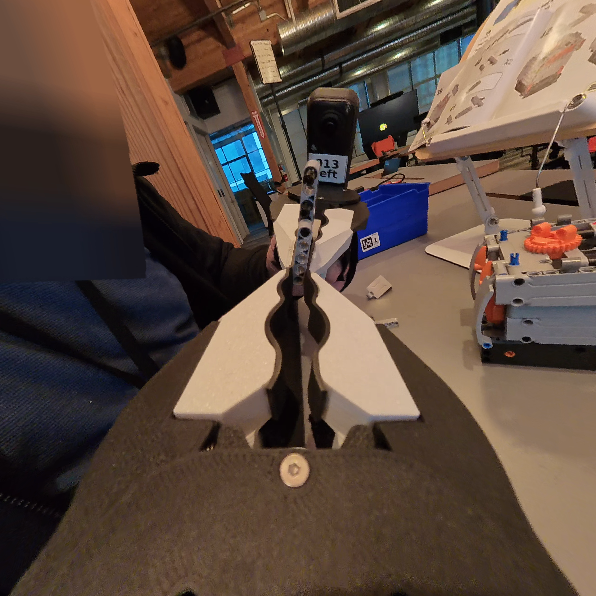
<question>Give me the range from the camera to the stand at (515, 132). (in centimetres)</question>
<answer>Approx. 27 cm</answer>
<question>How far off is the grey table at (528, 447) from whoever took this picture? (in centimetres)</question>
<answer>Approx. 17 cm</answer>
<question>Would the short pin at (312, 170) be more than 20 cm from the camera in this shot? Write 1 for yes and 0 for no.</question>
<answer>0</answer>
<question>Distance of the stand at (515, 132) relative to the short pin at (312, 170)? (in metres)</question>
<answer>Approx. 0.30 m</answer>
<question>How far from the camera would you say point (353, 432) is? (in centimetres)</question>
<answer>Approx. 6 cm</answer>
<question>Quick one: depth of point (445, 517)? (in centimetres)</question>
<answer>Approx. 4 cm</answer>
